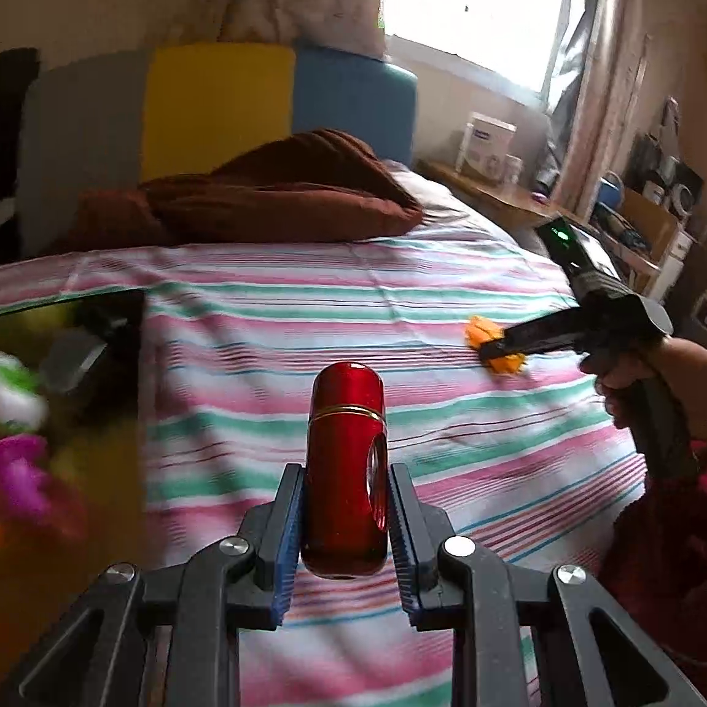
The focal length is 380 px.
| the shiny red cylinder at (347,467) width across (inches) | 1.0 |
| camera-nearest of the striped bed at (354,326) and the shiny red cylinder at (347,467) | shiny red cylinder |
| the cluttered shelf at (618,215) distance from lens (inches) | 55.6 |
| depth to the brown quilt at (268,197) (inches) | 17.5 |
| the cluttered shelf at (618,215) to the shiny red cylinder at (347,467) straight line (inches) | 80.9 |
